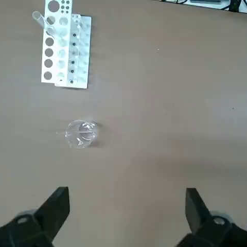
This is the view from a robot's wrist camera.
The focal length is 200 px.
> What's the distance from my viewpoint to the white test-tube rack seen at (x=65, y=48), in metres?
0.541 m.
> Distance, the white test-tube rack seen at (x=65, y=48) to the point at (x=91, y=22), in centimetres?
15.5 cm.
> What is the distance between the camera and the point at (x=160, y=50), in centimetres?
61.7 cm.
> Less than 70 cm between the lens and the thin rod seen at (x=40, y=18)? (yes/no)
Yes.
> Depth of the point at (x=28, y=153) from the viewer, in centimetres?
66.4 cm.
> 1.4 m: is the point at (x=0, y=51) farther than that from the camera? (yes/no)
No.
